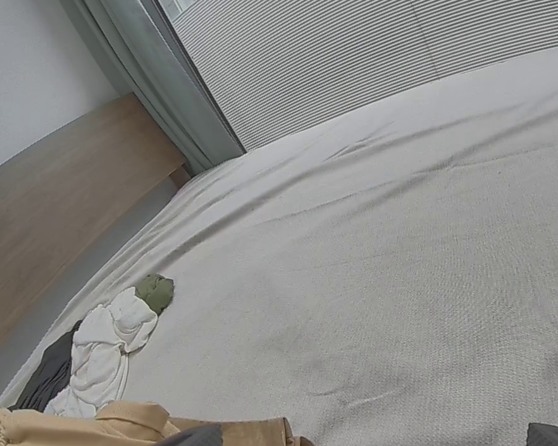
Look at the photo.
<question>Give me the direct distance from the surface at (310, 21) to the surface at (378, 242).</question>
<answer>My estimate is 1048 mm.</answer>
<question>how far away is the surface at (460, 374) from the surface at (204, 313)</question>
<answer>roughly 346 mm</answer>
<question>The surface at (84, 165) from the surface at (213, 171), distance?</question>
<answer>Estimated: 483 mm.</answer>
<question>is the camera less than 100 mm away from the surface at (462, 326)
Return a boolean.</question>
<answer>false</answer>
<question>Determine whether the surface at (213, 171) or the surface at (204, 313) is closer to the camera.</question>
<answer>The surface at (204, 313) is closer.</answer>
<question>I'd like the distance from the camera to the surface at (460, 374).</question>
<answer>Around 167 mm.</answer>
